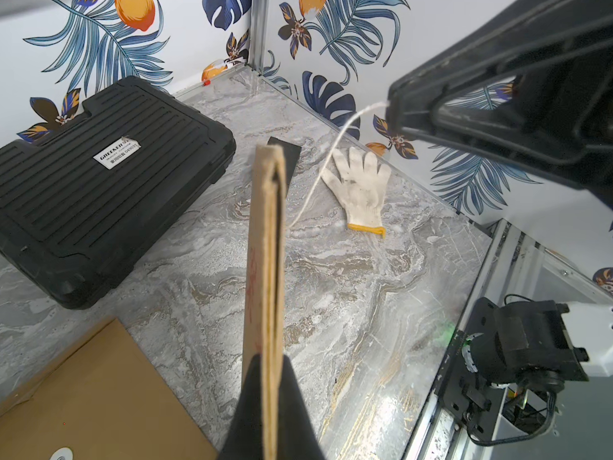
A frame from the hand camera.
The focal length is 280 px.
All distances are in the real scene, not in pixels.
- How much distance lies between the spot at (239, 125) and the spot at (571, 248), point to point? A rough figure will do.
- Around 71 centimeters.
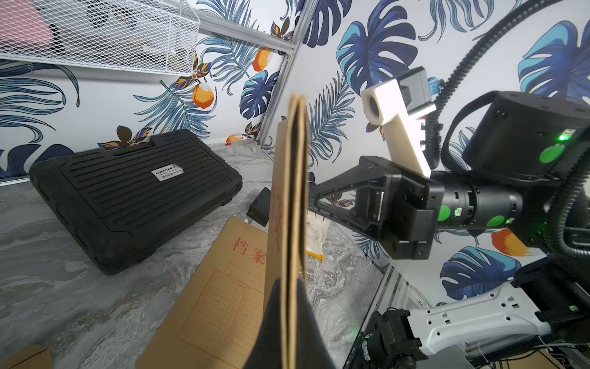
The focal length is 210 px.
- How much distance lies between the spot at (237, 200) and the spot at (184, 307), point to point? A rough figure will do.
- Around 31 centimeters.
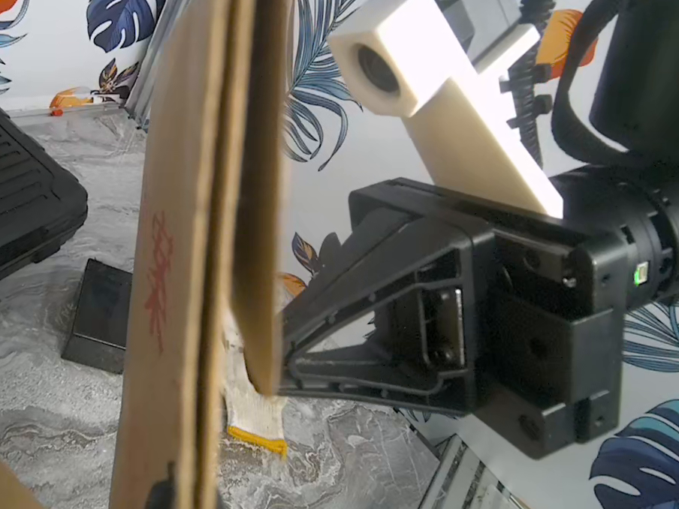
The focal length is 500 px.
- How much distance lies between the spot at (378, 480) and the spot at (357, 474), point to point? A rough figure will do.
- Around 3 centimeters.
